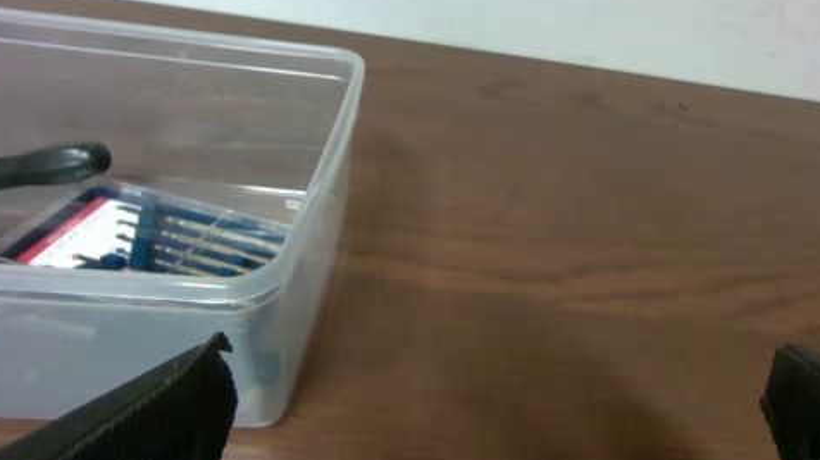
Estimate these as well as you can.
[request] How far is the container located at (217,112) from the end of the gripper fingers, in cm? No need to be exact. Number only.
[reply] 29
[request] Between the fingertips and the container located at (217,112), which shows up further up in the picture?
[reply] the container located at (217,112)
